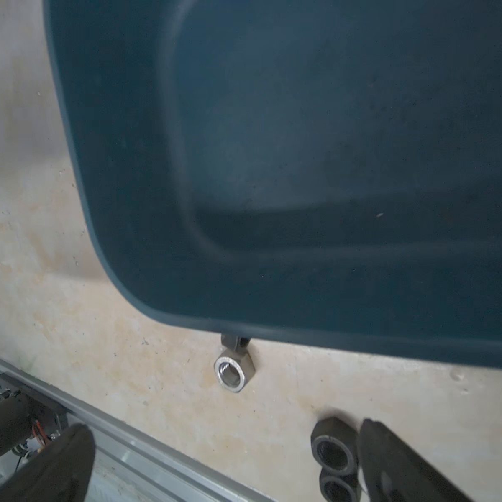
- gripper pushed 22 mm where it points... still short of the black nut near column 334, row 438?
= yes
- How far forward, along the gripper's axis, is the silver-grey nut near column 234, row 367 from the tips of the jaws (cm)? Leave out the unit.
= 8.2
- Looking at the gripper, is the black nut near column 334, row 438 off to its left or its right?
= right
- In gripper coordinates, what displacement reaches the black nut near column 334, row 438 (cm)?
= 5.8 to the right, 5.9 down, 3.7 forward
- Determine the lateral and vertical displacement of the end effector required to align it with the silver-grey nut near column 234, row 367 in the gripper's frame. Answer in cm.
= 0.3 to the right, 5.5 down
